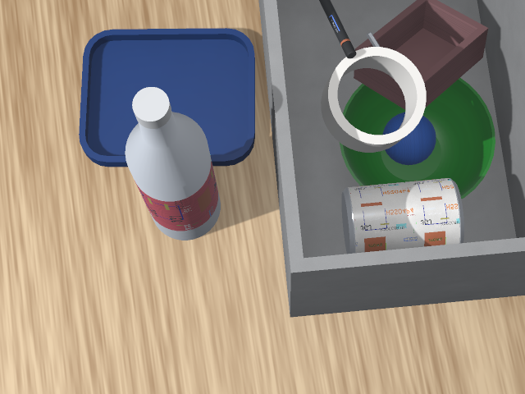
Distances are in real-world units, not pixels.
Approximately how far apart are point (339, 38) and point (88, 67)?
0.32m

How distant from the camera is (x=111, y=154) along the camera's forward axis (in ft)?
3.72

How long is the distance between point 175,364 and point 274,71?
1.107 ft

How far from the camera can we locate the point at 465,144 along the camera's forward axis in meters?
1.11

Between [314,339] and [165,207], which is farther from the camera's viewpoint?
[314,339]

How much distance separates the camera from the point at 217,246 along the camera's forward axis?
3.629 ft

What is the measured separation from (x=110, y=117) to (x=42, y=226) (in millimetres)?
142

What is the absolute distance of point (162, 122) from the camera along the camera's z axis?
0.84m

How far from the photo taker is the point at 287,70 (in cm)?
115.9

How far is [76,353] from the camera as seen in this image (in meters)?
1.08

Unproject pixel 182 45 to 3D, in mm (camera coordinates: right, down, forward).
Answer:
(-91, -172, 1170)

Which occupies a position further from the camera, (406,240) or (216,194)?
(216,194)

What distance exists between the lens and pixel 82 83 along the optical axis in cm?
114.4

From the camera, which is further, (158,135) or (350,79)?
(350,79)

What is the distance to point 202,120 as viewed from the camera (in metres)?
1.14

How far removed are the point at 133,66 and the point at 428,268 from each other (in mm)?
443

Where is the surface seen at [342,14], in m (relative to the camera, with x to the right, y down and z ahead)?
(0.091, -0.208, 1.177)
